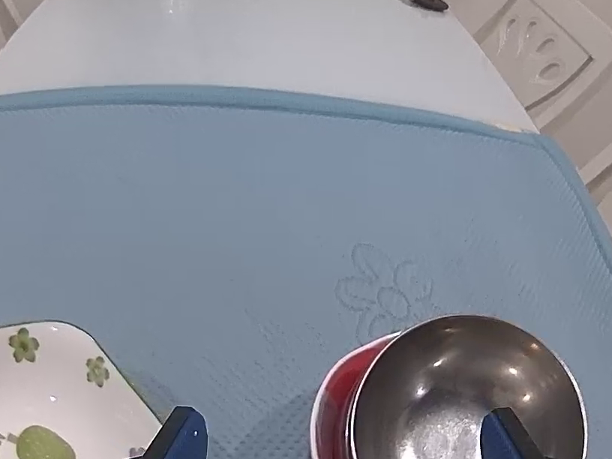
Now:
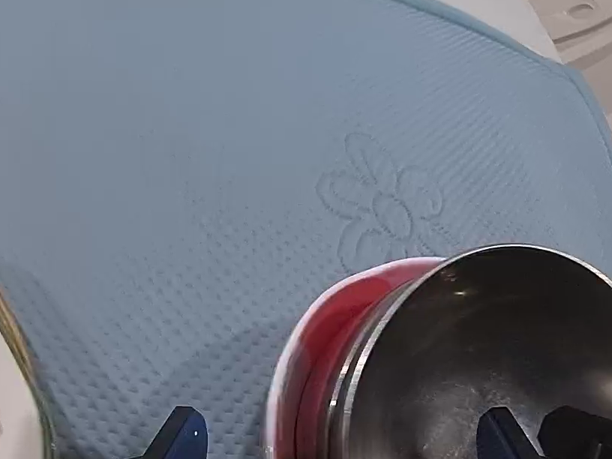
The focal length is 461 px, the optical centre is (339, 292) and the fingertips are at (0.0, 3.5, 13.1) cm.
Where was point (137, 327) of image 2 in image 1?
[227, 403]
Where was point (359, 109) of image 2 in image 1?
[359, 224]
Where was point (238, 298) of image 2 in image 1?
[290, 377]
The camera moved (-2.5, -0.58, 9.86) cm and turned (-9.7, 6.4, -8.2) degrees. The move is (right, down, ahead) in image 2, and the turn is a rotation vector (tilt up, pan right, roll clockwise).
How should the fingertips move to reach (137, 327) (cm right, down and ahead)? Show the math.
Same point in image 1: (227, 403)
Lens distortion: too large to triangulate
Estimated depth ≈ 17.9 cm
Right of the camera ≈ -8.4 cm
Down from the camera ≈ 1.5 cm
From the fingertips = (right, down, depth) - fingertips = (-8.4, 1.5, 17.9) - (0.0, 3.5, 13.1) = (-8.4, -2.0, 4.8) cm
Between the fingers? no
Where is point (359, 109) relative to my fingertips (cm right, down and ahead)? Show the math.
Same point in image 1: (359, 224)
Lens distortion: small
Without the rotation = (359, 224) rotated by (9.7, -6.4, 8.2) degrees = (323, 142)
Disparity in x = 323 - 359 = -36 px
Pixels from centre = 323 - 339 = -16 px
Depth = (focal length × move right - pixels from centre × move ahead) / disparity = (461 × (-2.5) - (-16) × 9.86) / (-36) = (-1152.5 - (-157.76)) / (-36) = -994.74 / (-36) = 27.6 cm
Right of the camera ≈ 1.3 cm
Down from the camera ≈ -11.5 cm
From the fingertips = (right, down, depth) - fingertips = (1.3, -11.5, 27.6) - (0.0, 3.5, 13.1) = (1.3, -15.0, 14.5) cm
Between the fingers? no
